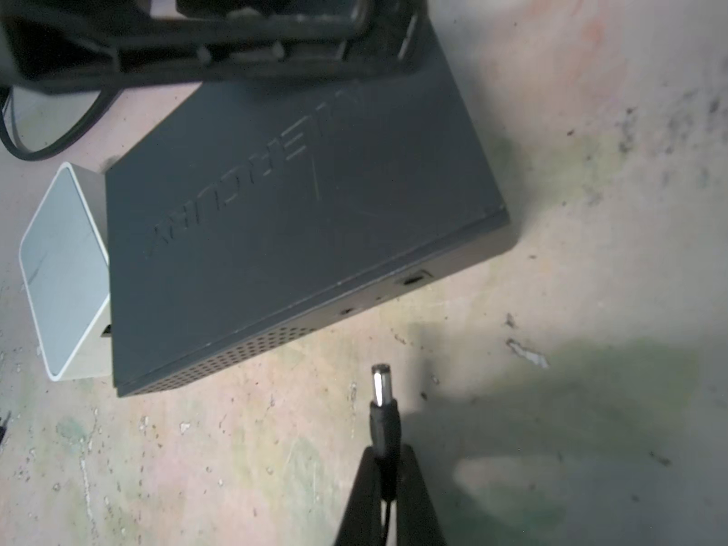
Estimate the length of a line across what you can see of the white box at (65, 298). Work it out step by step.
Actual size ≈ 11.7 cm
Edges: (58, 168), (70, 380)
Apparent size = sqrt((70 - 58)^2 + (380 - 168)^2) = 212 px
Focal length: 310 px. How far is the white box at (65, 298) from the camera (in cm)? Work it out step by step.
Distance from the camera = focal length * actual size / apparent size = 310 * 11.7 / 212 = 17.1 cm
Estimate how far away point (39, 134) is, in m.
0.261
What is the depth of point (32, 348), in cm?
21.9
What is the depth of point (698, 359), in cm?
7.3
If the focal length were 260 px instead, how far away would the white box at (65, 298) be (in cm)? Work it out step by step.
Distance from the camera = focal length * actual size / apparent size = 260 * 11.7 / 212 = 14.3 cm
